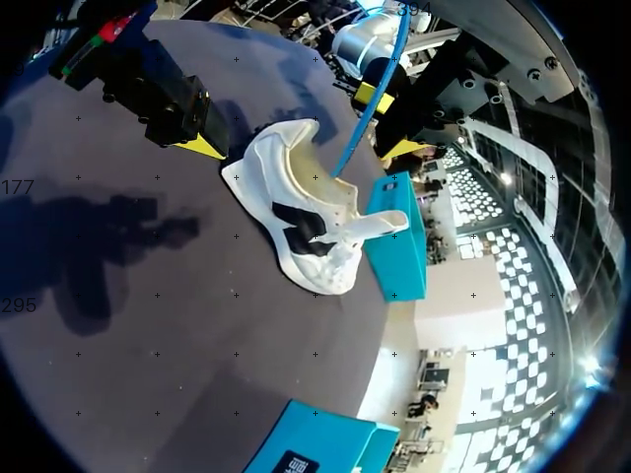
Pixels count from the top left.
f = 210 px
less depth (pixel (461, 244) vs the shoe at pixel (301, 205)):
the shoe at pixel (301, 205)
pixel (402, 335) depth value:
379.3 centimetres
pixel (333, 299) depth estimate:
38.5 centimetres
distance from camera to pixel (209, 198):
22.3 centimetres
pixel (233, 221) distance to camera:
24.4 centimetres
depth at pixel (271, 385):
22.8 centimetres
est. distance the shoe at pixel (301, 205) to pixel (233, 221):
8.6 centimetres
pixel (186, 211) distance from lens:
19.7 centimetres
